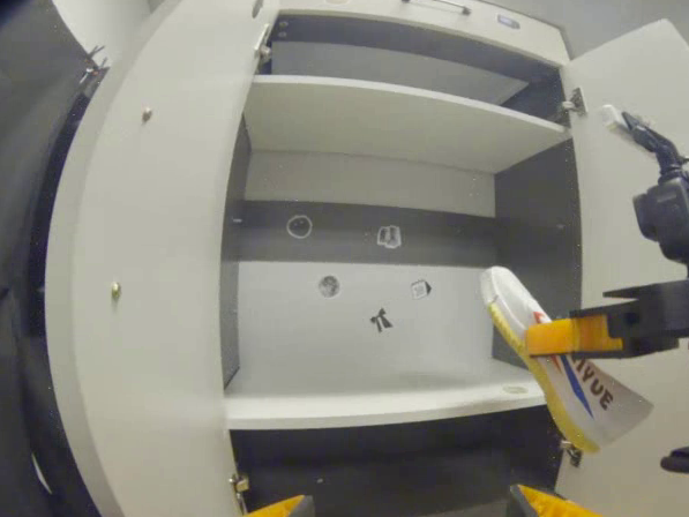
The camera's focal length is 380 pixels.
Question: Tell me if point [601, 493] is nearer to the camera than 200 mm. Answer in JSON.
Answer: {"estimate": false}

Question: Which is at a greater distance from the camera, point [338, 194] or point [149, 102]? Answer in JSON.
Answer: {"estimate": "point [338, 194]"}

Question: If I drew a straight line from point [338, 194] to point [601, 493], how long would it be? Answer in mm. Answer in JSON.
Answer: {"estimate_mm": 682}

